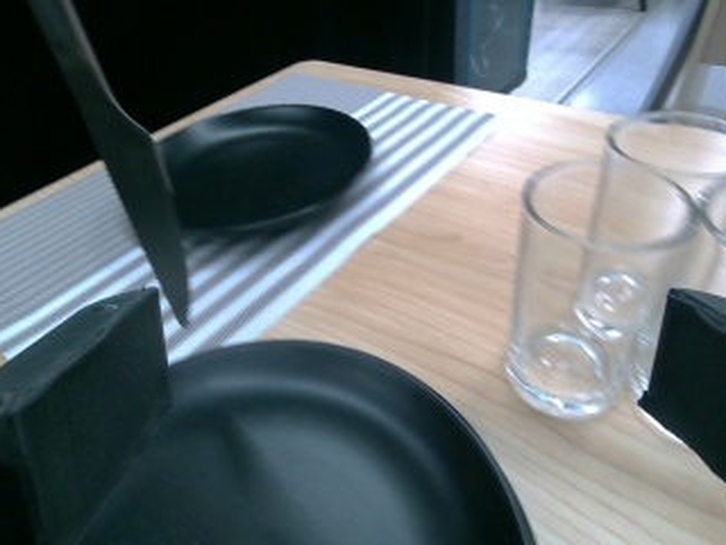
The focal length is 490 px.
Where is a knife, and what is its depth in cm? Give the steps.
Pixel: (132, 157)
Opposite edges: (105, 163), (152, 141)
Size in pixels = √((152 - 105)² + (163 - 141)²) = 52 px
Real size ≈ 1.9 cm
Distance = focal length × real size / size in pixels = 490 × 1.9 / 52 = 17.9 cm
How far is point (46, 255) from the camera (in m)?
0.388
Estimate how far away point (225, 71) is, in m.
1.373
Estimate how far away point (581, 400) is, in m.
0.231
